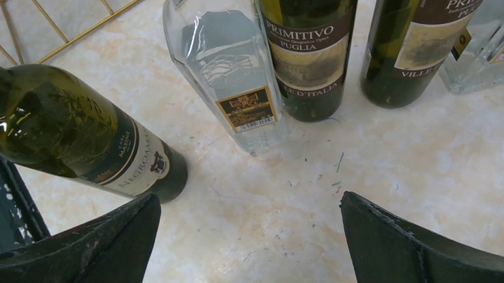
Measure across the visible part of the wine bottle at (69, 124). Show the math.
True span: about 7.3 cm
Opposite edges: (55, 175), (82, 81)
Apparent span = sqrt((82 - 55)^2 + (175 - 81)^2) = 98 px
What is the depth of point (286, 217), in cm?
34.3
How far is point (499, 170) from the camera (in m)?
0.316
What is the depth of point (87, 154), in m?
0.224
